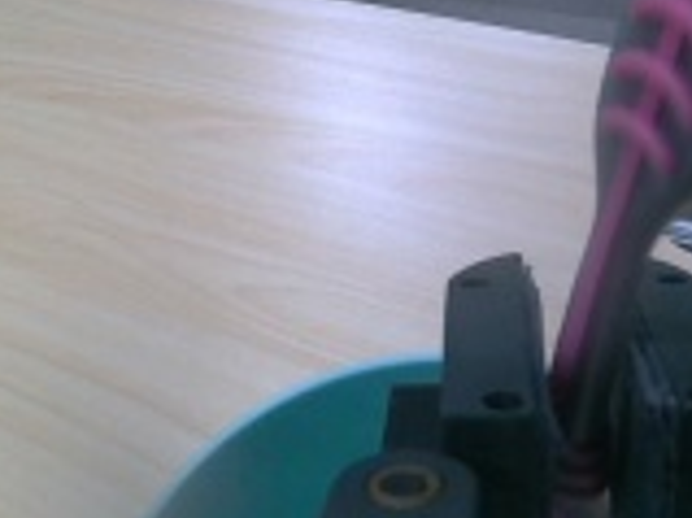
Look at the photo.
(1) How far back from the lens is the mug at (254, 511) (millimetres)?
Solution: ~147 millimetres
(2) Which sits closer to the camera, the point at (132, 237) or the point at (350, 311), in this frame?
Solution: the point at (350, 311)
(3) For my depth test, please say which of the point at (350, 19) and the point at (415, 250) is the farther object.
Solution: the point at (350, 19)
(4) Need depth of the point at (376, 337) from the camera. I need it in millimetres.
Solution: ~293 millimetres
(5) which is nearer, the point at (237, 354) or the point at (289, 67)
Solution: the point at (237, 354)
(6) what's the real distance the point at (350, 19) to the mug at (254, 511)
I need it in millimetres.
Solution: ~330 millimetres
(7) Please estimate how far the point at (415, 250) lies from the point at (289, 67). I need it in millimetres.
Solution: ~137 millimetres
